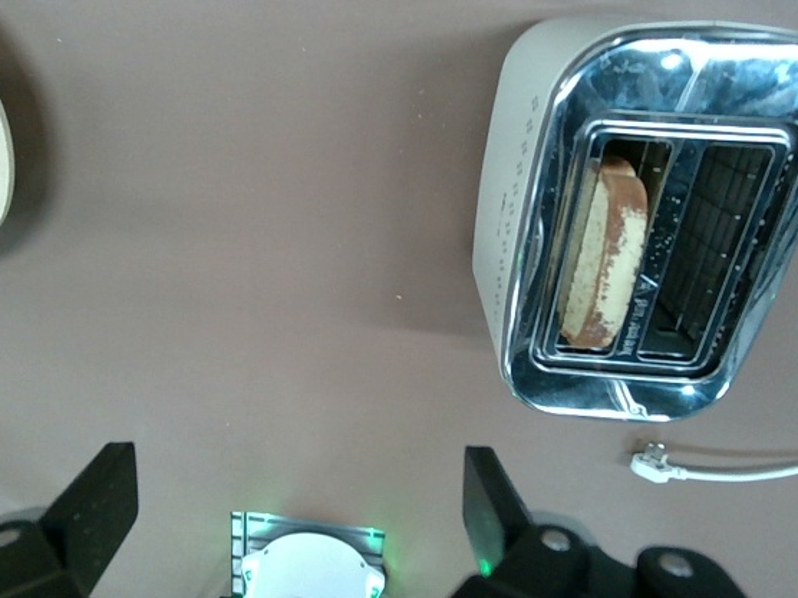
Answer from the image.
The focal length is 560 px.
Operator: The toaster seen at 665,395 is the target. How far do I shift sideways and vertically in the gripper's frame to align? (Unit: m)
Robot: Go 0.222 m right and 0.053 m down.
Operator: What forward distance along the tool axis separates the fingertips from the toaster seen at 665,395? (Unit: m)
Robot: The toaster seen at 665,395: 0.186 m.
